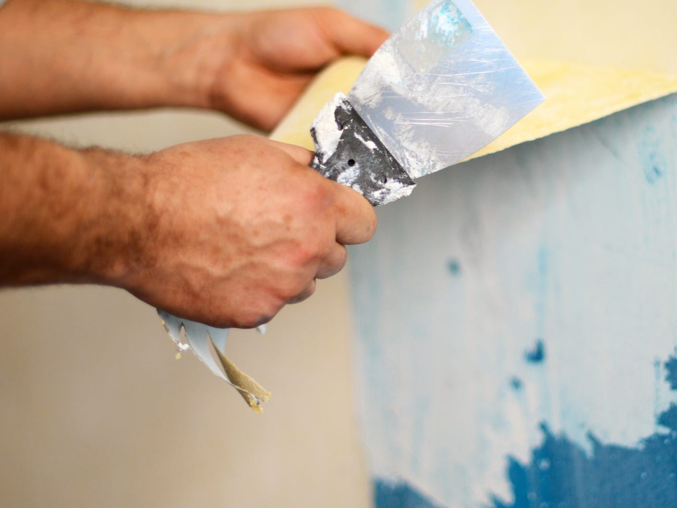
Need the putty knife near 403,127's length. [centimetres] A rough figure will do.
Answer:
Roughly 21 centimetres.
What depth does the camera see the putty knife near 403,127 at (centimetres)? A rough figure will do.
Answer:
Roughly 33 centimetres.
